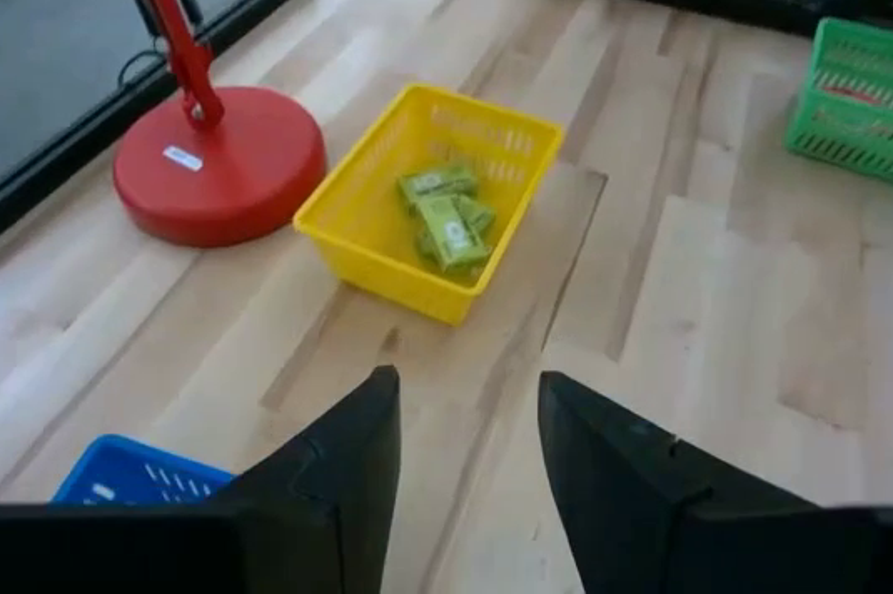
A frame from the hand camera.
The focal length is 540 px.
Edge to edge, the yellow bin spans 0.13 m.
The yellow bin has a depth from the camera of 0.40 m.
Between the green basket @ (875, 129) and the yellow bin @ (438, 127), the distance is 0.32 m.
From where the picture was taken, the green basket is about 0.39 m away.
